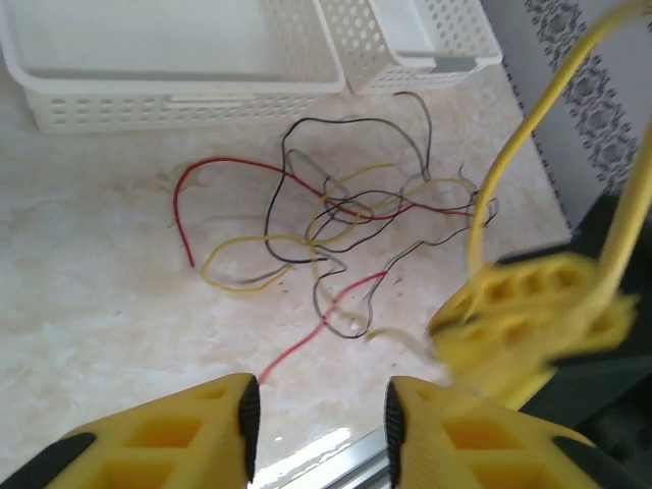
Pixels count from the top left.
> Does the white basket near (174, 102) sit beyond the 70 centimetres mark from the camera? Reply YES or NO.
NO
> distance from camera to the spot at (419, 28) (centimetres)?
58.6
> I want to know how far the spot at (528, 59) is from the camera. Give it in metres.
0.717
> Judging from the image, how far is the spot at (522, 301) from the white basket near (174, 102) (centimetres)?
28.2
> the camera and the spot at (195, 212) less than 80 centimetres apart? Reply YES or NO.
YES
